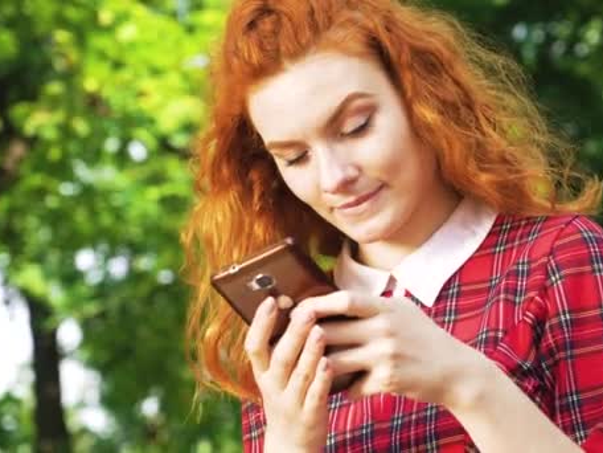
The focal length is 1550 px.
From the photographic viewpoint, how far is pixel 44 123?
9.79m

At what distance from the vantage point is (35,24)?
361 inches

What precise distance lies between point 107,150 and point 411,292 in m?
8.13

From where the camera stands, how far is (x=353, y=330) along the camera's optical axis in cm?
179

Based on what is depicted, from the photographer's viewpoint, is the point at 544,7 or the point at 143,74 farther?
the point at 544,7

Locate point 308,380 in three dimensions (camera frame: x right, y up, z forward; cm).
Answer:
(1, -19, 188)

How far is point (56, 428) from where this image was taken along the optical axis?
48.0 feet

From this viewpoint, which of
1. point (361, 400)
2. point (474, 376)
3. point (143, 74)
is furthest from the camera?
point (143, 74)

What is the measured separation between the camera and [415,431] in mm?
2091

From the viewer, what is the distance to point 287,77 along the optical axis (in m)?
2.06

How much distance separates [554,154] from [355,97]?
0.48 meters

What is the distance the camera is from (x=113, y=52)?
9.71 m

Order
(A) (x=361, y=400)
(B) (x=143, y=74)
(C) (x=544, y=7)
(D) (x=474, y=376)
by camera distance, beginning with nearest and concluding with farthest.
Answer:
(D) (x=474, y=376) → (A) (x=361, y=400) → (B) (x=143, y=74) → (C) (x=544, y=7)

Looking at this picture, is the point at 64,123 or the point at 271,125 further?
the point at 64,123

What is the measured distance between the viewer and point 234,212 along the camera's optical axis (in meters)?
2.34

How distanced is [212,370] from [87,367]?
389 inches

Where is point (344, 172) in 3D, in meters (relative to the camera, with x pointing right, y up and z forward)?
(0.06, 0.07, 2.01)

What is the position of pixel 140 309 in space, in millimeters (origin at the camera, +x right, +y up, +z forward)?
(-1218, -626, 11761)

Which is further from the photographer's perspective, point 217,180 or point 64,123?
point 64,123

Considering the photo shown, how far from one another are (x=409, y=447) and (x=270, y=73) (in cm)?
54

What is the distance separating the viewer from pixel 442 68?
7.09 feet

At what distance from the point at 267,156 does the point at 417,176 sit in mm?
339

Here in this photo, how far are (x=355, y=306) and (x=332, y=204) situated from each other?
314 mm
